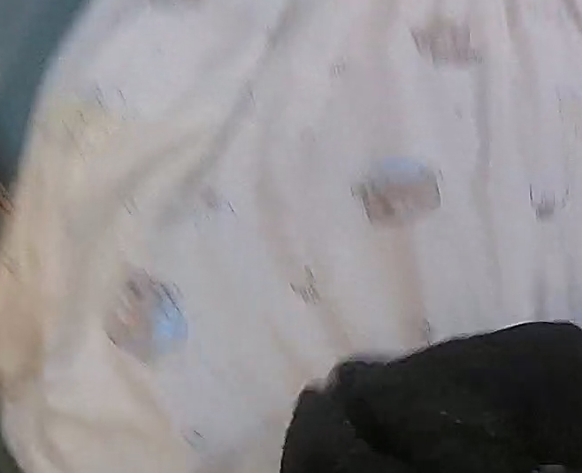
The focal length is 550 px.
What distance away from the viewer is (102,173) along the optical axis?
32.4cm

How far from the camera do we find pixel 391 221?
1.057 feet

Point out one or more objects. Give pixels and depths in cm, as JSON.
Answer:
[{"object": "cream printed duvet", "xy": [485, 84], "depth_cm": 38.0}]

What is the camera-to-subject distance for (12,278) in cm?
29.6

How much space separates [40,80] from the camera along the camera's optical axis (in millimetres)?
344

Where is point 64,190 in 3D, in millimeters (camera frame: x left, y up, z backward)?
(139, 32, -312)

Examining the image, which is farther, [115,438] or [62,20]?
[62,20]

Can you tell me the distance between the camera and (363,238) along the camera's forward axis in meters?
0.319

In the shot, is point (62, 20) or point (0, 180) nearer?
point (0, 180)

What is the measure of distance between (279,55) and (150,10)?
111 mm

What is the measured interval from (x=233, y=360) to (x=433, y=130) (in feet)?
0.656

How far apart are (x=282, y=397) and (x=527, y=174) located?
0.680 feet

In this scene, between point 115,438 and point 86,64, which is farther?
point 86,64

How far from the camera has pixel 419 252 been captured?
1.010 feet

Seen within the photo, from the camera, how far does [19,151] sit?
32.2cm

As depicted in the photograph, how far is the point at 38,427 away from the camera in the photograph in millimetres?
270

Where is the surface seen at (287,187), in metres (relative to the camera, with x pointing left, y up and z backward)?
(0.003, 0.031, -0.348)

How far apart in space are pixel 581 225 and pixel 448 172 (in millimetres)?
90
